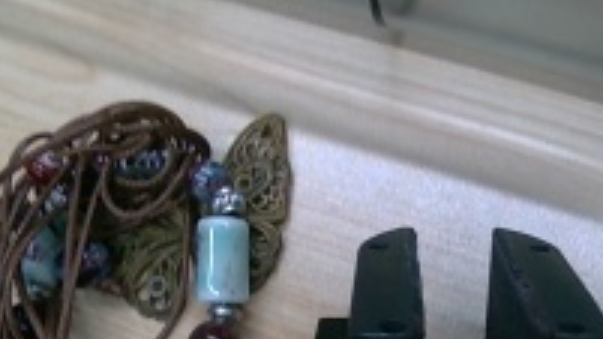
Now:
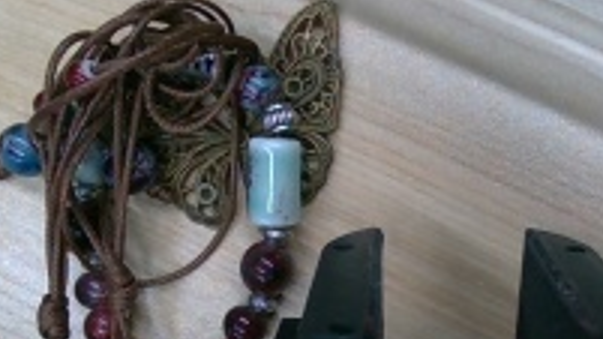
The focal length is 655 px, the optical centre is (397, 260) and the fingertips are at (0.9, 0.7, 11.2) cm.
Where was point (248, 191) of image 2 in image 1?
[196, 270]
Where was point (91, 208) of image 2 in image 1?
[40, 302]
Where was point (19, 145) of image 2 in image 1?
out of view
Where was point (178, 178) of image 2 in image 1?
[131, 274]
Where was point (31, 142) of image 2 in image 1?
out of view
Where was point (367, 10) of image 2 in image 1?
[312, 121]
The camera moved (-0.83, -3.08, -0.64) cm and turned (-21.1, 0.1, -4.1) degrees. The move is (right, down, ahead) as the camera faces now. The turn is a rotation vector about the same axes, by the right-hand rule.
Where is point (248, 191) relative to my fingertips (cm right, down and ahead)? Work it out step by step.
In image 1: (196, 270)
Lens distortion: small
With the camera's turn undone = (196, 270) rotated by (21.1, -0.1, 4.1) degrees = (190, 3)
Parallax in y = 3 - 191 = -188 px
Pixels from centre = 3 - 260 = -257 px
Depth = (focal length × move down - pixels from centre × move ahead) / parallax = (655 × (-3.08) - (-257) × (-0.64)) / (-188) = (-2017.4 - 164.48) / (-188) = -2181.88 / (-188) = 11.6 cm
Right of the camera = (x - centre x) × depth / focal length = (248 - 397) × 11.6 / 655 = -2.6 cm
Down from the camera = (y - centre y) × depth / focal length = (191 - 260) × 11.6 / 655 = -1.2 cm
From the fingertips = (right, down, depth) - fingertips = (-2.6, -1.2, 11.6) - (0.9, 0.7, 11.2) = (-3.5, -1.9, 0.4) cm
Between the fingers? maybe
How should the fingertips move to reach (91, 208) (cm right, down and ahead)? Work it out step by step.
In image 1: (40, 302)
Lens distortion: small
With the camera's turn undone = (40, 302) rotated by (21.1, -0.1, 4.1) degrees = (26, 26)
Parallax in y = 26 - 208 = -182 px
Pixels from centre = 26 - 260 = -234 px
Depth = (focal length × move down - pixels from centre × move ahead) / parallax = (655 × (-3.08) - (-234) × (-0.64)) / (-182) = (-2017.4 - 149.76) / (-182) = -2167.16 / (-182) = 11.9 cm
Right of the camera = (x - centre x) × depth / focal length = (91 - 397) × 11.9 / 655 = -5.6 cm
Down from the camera = (y - centre y) × depth / focal length = (208 - 260) × 11.9 / 655 = -0.9 cm
From the fingertips = (right, down, depth) - fingertips = (-5.6, -0.9, 11.9) - (0.9, 0.7, 11.2) = (-6.5, -1.6, 0.7) cm
Between the fingers? no
